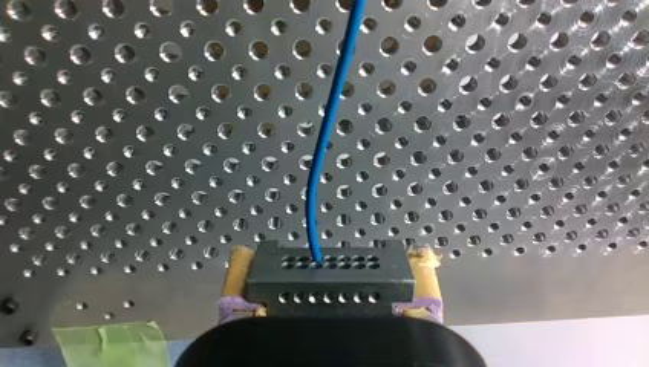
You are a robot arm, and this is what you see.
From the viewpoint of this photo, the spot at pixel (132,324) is 30.8 cm away.
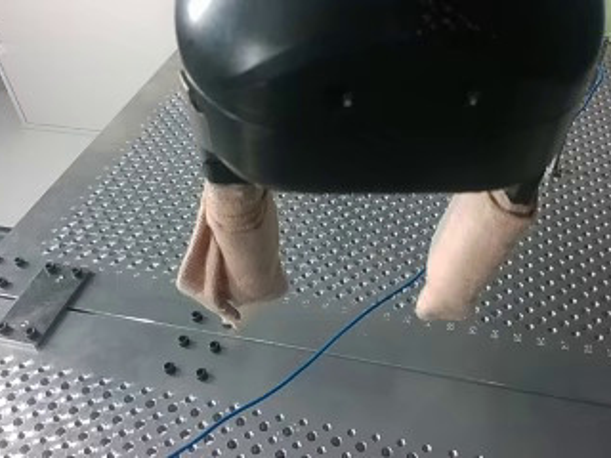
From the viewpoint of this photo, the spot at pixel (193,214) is 67.3 cm away.
